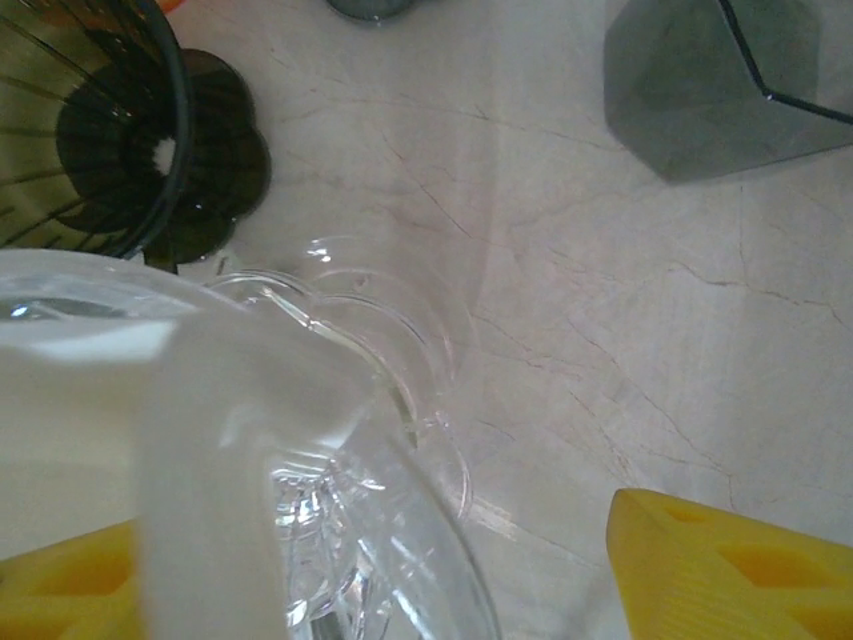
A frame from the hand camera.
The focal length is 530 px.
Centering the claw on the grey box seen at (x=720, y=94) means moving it 0.081 m to the right and 0.066 m up.
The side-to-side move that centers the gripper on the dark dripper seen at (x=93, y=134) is 0.141 m to the left.
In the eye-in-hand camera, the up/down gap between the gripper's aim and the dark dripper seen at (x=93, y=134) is 0.047 m up.
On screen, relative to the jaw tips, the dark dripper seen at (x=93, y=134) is higher.
